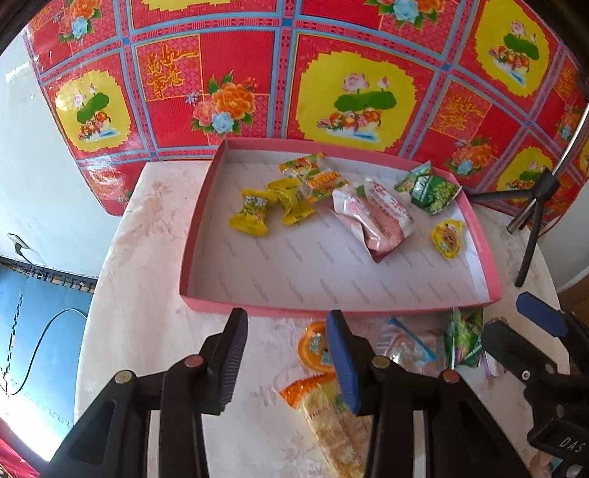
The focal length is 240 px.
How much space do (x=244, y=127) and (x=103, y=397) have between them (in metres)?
0.243

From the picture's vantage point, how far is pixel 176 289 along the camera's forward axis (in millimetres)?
168

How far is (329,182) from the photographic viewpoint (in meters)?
0.217

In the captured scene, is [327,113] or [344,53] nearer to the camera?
[344,53]

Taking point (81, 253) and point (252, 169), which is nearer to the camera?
point (252, 169)

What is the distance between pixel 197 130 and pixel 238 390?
0.243 meters

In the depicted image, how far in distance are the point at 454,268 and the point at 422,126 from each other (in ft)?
0.502

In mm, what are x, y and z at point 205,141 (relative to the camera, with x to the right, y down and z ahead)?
(-95, -108, 236)

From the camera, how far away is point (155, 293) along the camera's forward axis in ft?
0.534

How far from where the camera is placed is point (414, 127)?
214 millimetres

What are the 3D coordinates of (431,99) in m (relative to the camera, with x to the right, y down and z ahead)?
(0.137, -0.140, 0.183)

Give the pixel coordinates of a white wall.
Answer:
(22, 173)

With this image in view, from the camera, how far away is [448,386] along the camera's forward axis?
0.181ft

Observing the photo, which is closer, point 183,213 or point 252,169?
point 183,213

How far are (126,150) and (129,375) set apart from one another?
274 mm

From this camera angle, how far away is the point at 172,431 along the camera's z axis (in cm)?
4.1

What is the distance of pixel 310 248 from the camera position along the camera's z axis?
0.203m

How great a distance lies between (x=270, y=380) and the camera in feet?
0.467
